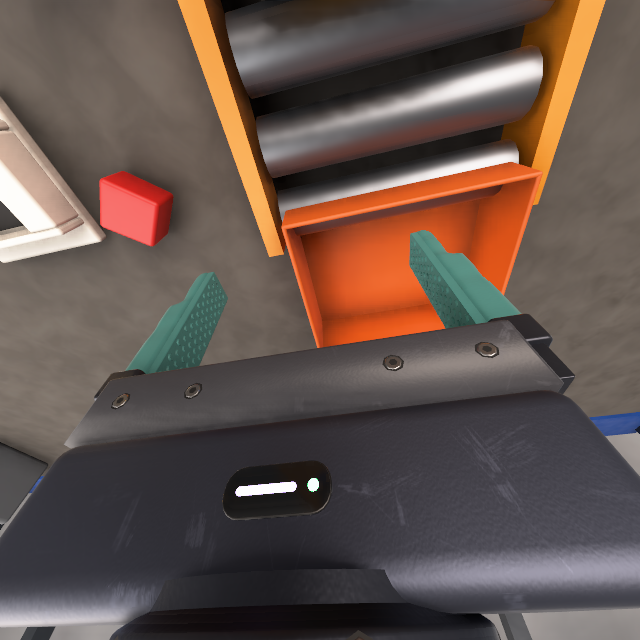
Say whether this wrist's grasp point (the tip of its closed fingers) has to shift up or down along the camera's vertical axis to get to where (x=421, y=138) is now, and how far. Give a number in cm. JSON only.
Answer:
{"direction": "up", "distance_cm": 12.6}

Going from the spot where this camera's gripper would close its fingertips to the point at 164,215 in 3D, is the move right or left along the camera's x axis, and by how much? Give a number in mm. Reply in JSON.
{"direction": "left", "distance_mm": 162}

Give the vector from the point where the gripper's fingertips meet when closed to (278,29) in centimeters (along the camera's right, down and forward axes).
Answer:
(-2.3, -16.6, 2.5)

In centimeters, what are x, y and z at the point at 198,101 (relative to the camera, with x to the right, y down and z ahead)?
(-11.0, -19.9, 23.4)

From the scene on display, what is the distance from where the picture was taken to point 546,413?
0.147 ft

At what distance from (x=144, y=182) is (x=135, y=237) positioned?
58mm

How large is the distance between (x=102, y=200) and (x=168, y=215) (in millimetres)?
56

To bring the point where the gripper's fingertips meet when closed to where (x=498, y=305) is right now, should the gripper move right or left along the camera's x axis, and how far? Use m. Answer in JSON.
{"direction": "right", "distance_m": 0.063}

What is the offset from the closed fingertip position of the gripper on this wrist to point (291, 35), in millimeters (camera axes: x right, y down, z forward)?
(-15, -164, 26)

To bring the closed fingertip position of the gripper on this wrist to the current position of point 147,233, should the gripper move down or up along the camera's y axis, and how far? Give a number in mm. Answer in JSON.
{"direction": "up", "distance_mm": 61}

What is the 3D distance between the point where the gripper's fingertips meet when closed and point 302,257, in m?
0.15

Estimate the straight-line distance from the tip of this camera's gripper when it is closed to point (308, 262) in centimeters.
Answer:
18.2

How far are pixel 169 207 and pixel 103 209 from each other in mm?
58

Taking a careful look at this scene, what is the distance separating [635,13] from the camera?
0.20 m

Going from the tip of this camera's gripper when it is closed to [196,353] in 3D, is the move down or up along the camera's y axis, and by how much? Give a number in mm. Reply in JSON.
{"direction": "down", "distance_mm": 46}

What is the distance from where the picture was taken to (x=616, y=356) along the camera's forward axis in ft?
1.56

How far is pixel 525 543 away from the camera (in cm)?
3.4

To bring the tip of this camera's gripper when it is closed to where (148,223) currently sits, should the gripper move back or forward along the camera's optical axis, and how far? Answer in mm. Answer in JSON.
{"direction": "forward", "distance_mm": 115}

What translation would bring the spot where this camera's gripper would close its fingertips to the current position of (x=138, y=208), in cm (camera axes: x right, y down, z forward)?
(-17.5, -8.0, 10.5)

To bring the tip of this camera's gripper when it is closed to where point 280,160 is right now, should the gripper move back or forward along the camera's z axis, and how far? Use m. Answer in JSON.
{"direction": "forward", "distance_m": 0.075}
